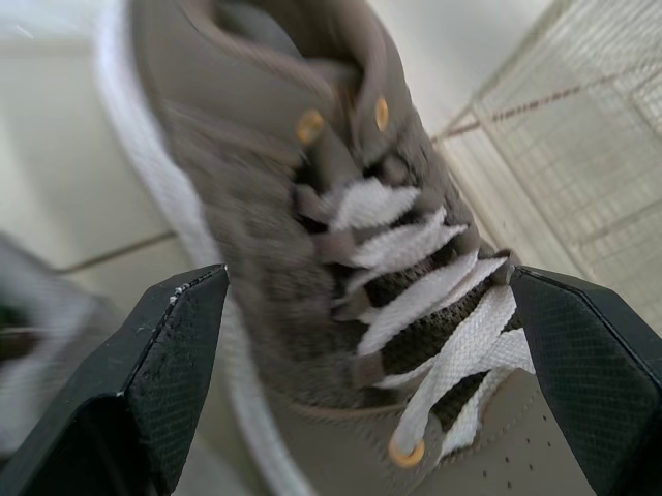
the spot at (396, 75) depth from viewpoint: 121 mm
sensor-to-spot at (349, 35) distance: 121 mm
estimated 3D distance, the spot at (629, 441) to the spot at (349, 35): 118 mm
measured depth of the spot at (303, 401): 111 mm
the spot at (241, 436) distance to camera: 128 mm
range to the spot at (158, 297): 74 mm
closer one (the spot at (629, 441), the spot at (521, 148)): The spot at (629, 441)
